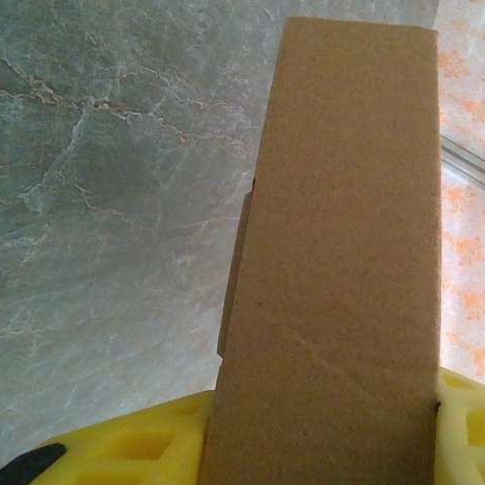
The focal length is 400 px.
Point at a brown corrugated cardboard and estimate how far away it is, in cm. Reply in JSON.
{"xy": [325, 401], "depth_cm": 7.4}
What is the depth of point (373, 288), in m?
0.080
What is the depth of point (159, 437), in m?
0.069
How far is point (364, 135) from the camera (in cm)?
9.1
